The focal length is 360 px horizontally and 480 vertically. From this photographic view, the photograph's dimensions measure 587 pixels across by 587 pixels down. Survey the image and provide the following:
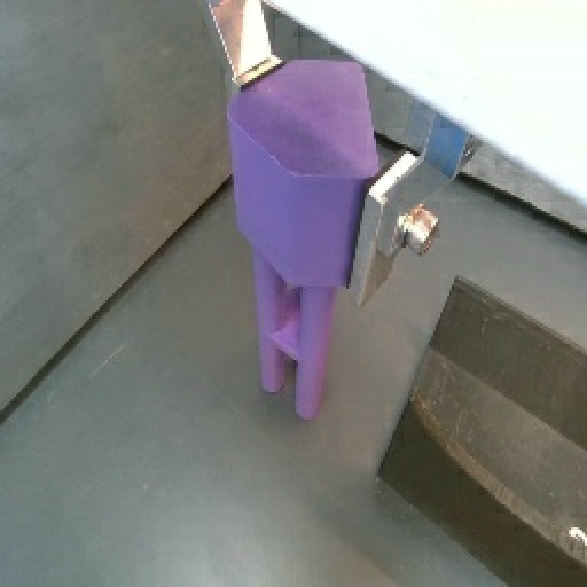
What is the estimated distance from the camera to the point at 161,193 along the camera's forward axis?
0.967ft

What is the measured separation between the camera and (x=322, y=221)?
0.15 metres

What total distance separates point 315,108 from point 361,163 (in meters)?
0.03

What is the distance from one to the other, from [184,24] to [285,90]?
0.21 m

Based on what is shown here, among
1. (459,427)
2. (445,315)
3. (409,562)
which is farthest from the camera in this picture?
(445,315)

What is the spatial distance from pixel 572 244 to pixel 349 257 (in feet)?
0.82

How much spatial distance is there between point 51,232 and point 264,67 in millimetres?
186

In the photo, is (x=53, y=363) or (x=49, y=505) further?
(x=53, y=363)

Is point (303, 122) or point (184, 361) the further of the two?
point (184, 361)

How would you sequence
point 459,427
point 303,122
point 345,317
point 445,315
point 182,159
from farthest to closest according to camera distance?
point 182,159
point 345,317
point 445,315
point 459,427
point 303,122

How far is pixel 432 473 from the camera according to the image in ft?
0.57

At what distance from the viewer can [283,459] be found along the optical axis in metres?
0.22

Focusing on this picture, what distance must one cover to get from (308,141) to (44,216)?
0.20 metres

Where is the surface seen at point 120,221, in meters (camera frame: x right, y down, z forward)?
(-0.128, -0.043, 0.275)

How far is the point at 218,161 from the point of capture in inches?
12.91

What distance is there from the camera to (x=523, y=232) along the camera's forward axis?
303 mm

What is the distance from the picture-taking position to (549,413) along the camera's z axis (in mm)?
216

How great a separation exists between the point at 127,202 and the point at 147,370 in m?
0.10

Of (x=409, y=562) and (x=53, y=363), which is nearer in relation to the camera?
(x=409, y=562)

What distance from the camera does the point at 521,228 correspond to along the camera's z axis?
0.30 meters

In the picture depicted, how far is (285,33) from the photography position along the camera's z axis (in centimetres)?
37.4

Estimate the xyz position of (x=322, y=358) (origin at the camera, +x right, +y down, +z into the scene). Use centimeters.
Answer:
(2.0, 2.7, 20.6)

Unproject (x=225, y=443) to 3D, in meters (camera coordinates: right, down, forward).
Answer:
(-0.038, 0.069, 0.223)
